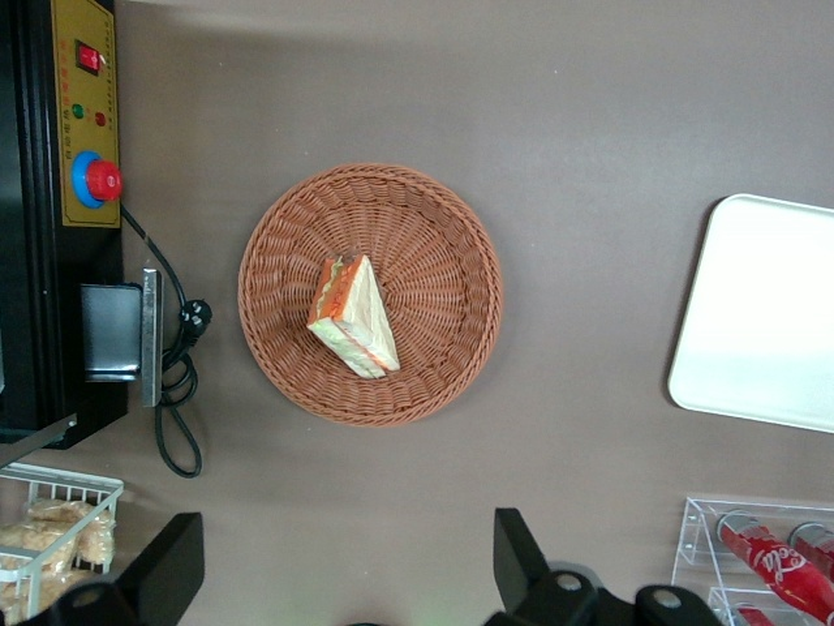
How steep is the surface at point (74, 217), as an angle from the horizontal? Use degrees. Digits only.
89

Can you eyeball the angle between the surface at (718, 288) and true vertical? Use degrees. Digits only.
90

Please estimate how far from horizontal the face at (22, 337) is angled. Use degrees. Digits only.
5

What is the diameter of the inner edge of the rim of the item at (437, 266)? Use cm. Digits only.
27

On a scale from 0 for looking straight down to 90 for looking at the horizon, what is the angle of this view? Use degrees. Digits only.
8

